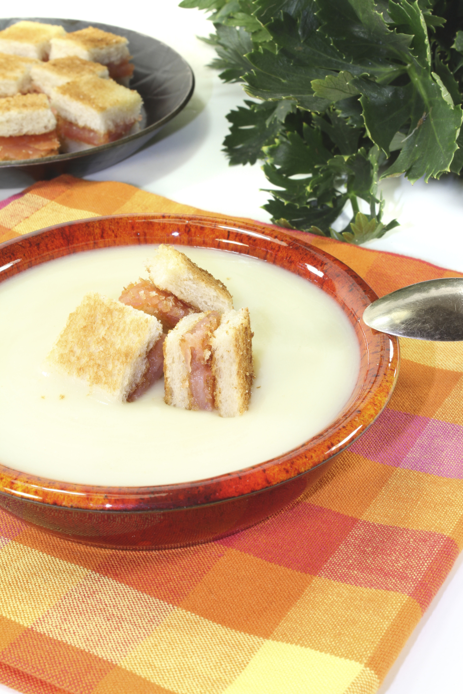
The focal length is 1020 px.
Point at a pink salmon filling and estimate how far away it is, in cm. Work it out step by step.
Pixel: (201, 361)
Opposite edges: (200, 408), (204, 316)
Size in pixels = sqrt((204 - 200)**2 + (408 - 316)**2) = 92 px
Physical size ~ 3.2 cm
Depth = focal length * physical size / size in pixels = 1020 * 3.2 / 92 = 35.5 cm
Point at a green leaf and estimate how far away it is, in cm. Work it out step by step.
Pixel: (282, 80)
Opposite edges: (246, 56), (328, 101)
Size in pixels = sqrt((328 - 246)**2 + (101 - 56)**2) = 94 px
Physical size ~ 4.2 cm
Depth = focal length * physical size / size in pixels = 1020 * 4.2 / 94 = 45.6 cm
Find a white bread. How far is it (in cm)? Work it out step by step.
Pixel: (105, 345)
Opposite edges: (50, 352), (159, 337)
Size in pixels = sqrt((159 - 50)**2 + (352 - 337)**2) = 110 px
Physical size ~ 3.8 cm
Depth = focal length * physical size / size in pixels = 1020 * 3.8 / 110 = 35.2 cm
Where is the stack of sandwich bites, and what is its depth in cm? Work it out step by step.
Pixel: (163, 340)
Opposite edges: (63, 330), (250, 348)
Size in pixels = sqrt((250 - 63)**2 + (348 - 330)**2) = 188 px
Physical size ~ 6.5 cm
Depth = focal length * physical size / size in pixels = 1020 * 6.5 / 188 = 35.3 cm
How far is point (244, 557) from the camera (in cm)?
33.2
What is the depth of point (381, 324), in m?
0.356
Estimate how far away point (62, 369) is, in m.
0.356
